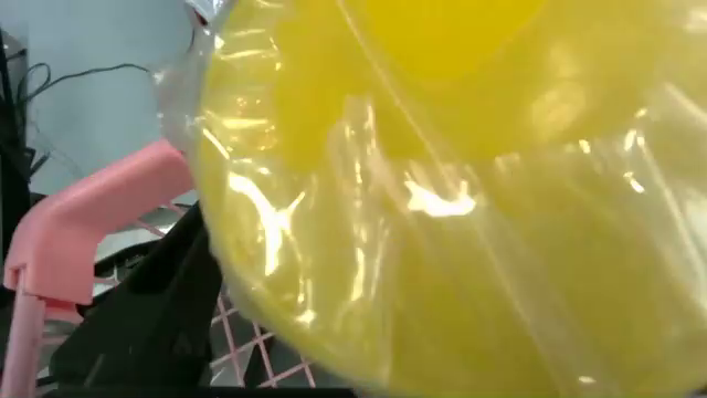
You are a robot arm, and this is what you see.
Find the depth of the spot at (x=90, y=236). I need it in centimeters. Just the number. 19
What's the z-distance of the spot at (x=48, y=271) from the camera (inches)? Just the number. 6
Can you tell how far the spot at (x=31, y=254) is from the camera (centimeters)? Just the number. 16
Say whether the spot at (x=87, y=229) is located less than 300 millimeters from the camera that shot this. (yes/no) Yes.
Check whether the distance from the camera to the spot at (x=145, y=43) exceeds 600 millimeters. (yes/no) Yes.
